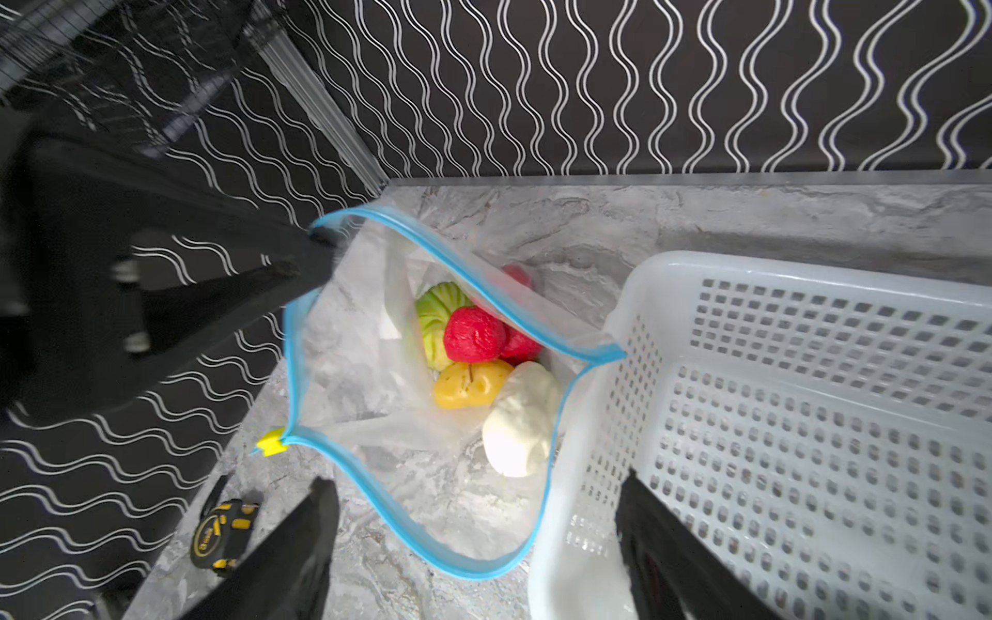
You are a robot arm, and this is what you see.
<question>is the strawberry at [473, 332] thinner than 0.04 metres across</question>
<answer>no</answer>
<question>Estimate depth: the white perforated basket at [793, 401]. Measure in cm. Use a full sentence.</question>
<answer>From the viewpoint of this photo, the white perforated basket at [793, 401] is 27.8 centimetres away.</answer>
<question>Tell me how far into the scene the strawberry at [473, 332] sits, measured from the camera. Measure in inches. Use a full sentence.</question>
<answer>In camera coordinates, the strawberry at [473, 332] has a depth of 12.4 inches.</answer>
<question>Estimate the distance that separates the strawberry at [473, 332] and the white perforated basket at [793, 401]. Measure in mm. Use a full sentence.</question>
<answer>The distance separating the strawberry at [473, 332] and the white perforated basket at [793, 401] is roughly 266 millimetres.</answer>
